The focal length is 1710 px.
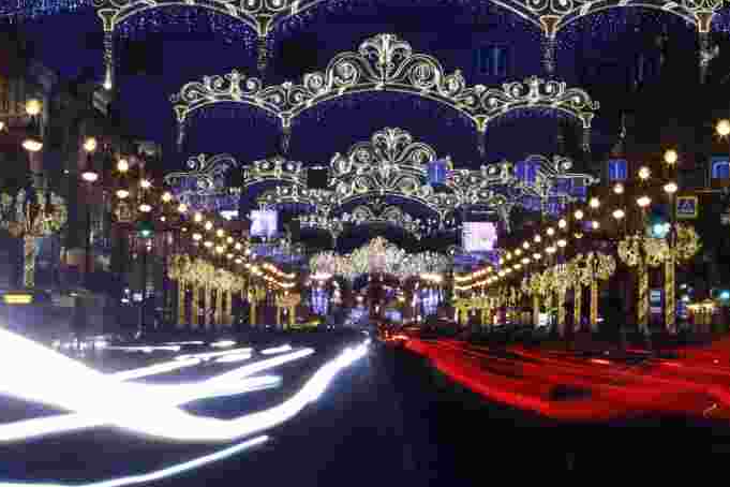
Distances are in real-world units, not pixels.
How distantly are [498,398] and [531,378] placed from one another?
9.38 m

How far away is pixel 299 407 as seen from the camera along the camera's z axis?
3378 cm

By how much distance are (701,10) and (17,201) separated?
29.7 meters

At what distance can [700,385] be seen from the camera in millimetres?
39262

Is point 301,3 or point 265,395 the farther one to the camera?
point 265,395

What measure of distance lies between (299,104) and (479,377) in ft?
46.5

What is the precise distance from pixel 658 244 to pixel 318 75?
104 ft

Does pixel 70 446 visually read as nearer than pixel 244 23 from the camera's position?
Yes

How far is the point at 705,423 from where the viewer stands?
27.5 m

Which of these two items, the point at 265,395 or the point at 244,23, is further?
the point at 265,395

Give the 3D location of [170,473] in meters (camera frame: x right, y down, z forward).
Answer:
(-2.17, 2.57, 19.18)

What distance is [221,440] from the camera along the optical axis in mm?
24760

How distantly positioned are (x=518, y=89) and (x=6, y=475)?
20.9 m

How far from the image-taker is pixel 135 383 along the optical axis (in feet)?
118

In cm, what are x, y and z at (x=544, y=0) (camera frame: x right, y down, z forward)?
(304, -413, 2898)

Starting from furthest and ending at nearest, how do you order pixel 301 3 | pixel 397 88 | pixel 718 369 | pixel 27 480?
pixel 718 369
pixel 397 88
pixel 301 3
pixel 27 480

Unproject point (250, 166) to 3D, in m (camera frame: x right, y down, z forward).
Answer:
(-4.27, -2.86, 63.76)

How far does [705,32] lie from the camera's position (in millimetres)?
29022

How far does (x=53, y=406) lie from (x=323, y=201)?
45.2 m

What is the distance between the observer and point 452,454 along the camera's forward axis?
72.4 ft

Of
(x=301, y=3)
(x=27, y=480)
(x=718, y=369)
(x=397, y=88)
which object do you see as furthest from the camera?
(x=718, y=369)

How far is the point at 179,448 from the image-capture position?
22.9 metres

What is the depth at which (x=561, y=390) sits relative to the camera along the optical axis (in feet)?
104
